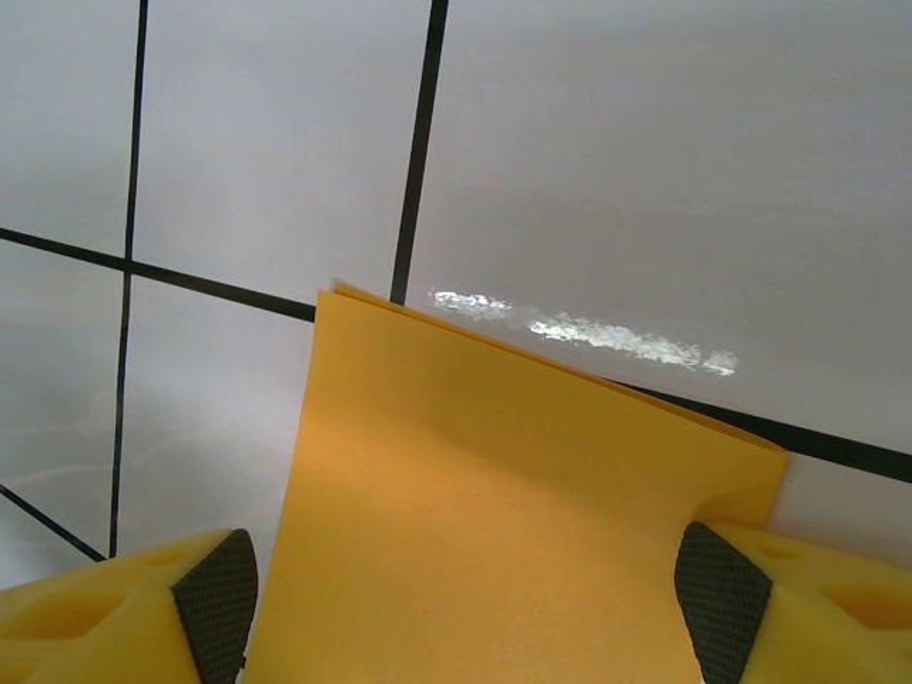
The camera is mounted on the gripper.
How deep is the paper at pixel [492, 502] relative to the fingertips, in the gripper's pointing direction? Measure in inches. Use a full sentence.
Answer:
The forward offset of the paper at pixel [492, 502] from the gripper's fingertips along the approach axis is 0.7 in.
